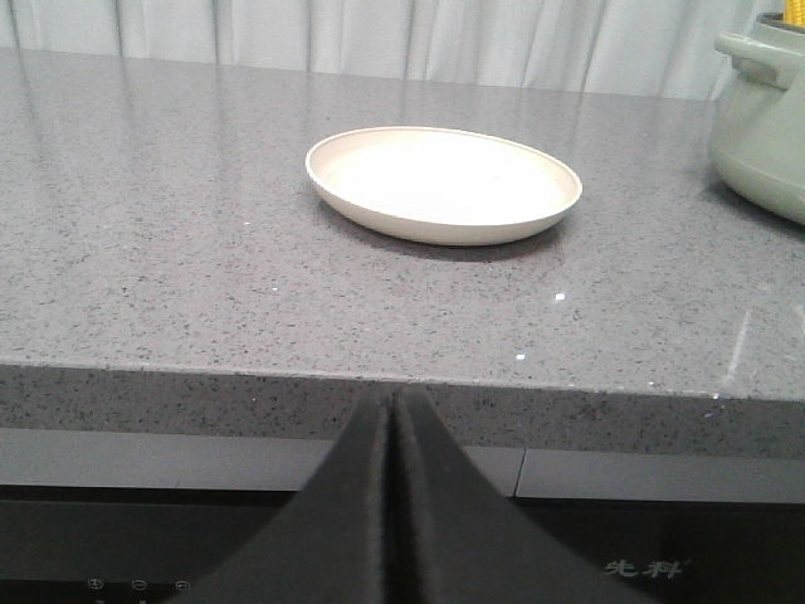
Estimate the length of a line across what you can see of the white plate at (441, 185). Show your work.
True span ≈ 18.4 cm
Endpoints: (307, 169), (574, 202)
Span in the image = √((574 - 307)² + (202 - 169)²) = 269 px
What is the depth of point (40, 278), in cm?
33.0
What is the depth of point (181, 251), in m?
0.367
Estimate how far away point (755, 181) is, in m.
0.460
